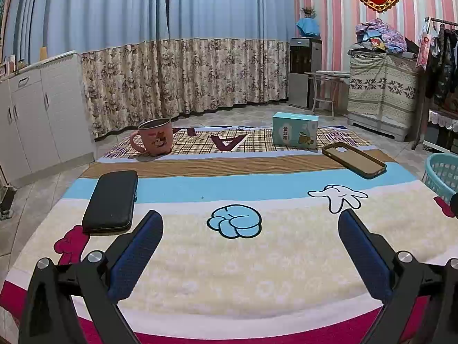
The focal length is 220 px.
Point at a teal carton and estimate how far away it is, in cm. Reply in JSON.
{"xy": [294, 129], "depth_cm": 50.0}
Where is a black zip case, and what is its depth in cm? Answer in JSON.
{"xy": [110, 202], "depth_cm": 27.6}
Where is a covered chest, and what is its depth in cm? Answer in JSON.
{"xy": [381, 91], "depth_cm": 185.9}
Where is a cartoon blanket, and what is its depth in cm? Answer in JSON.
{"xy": [267, 272], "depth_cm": 20.1}
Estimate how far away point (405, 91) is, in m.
1.66
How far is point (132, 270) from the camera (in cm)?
6.9
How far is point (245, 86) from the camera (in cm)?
290.5
